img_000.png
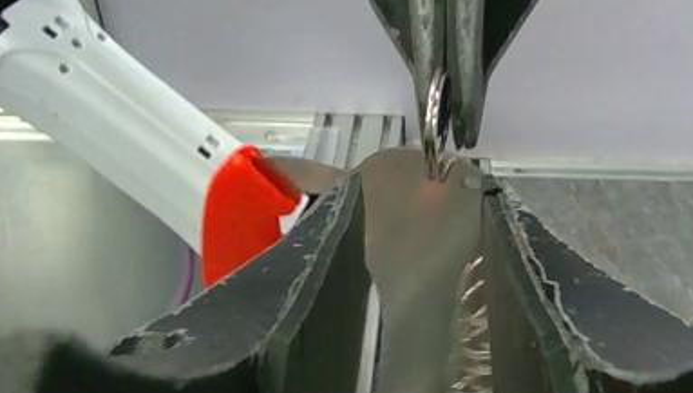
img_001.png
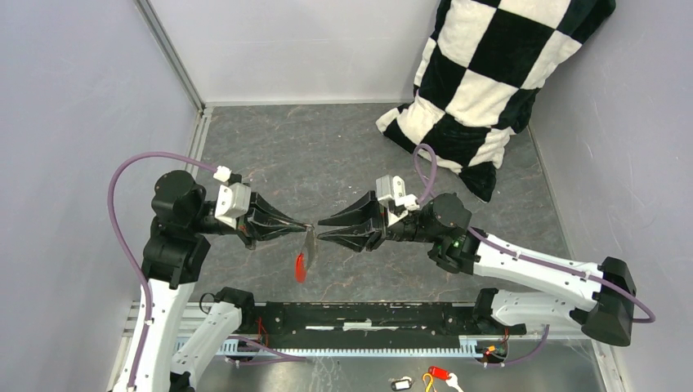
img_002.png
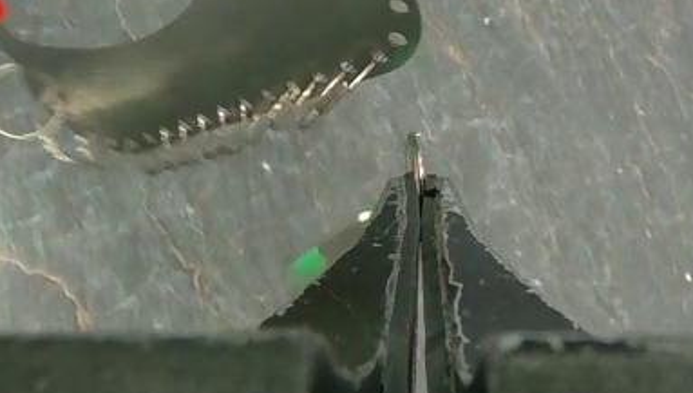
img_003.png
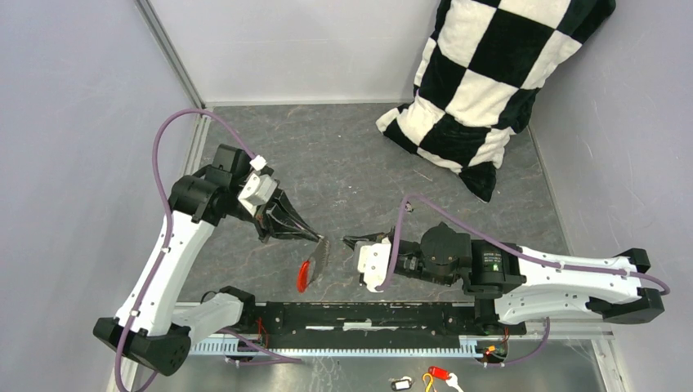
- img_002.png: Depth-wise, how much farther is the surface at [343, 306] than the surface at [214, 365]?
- 52 millimeters
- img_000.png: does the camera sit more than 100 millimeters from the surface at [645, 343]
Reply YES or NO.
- NO
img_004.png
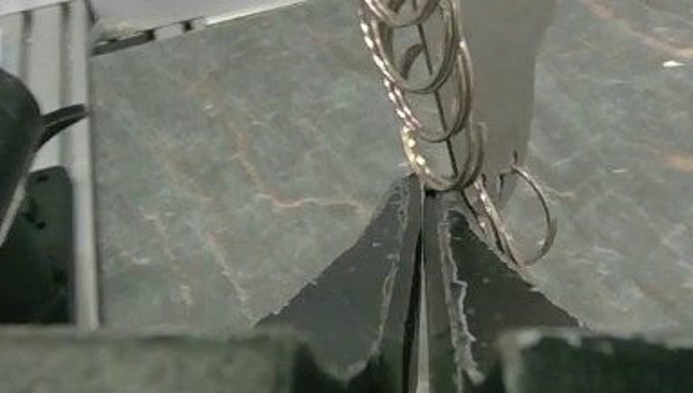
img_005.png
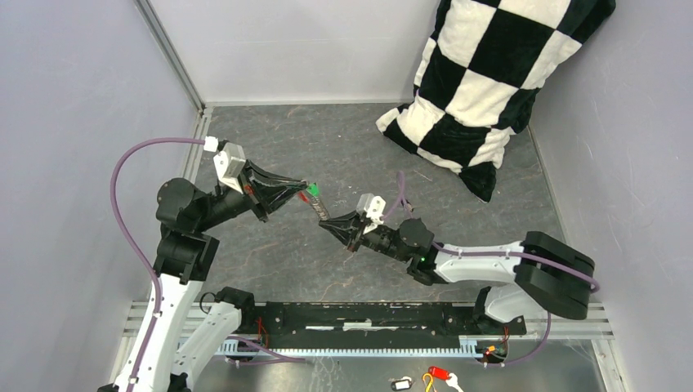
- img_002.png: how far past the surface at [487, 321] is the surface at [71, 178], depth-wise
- 369 millimeters
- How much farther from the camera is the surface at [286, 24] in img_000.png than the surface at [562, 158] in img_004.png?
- 280 millimeters
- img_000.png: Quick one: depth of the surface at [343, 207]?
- 125 millimeters
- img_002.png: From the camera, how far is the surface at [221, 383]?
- 34 millimeters
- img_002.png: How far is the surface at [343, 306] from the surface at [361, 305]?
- 2 millimeters
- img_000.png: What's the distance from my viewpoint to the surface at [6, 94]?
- 428 millimeters
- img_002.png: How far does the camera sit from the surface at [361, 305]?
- 87 millimeters
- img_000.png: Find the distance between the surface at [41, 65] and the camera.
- 417 millimeters
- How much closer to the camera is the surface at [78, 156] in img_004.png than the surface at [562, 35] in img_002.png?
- 180 millimeters
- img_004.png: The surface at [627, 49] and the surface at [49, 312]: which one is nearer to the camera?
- The surface at [49, 312]
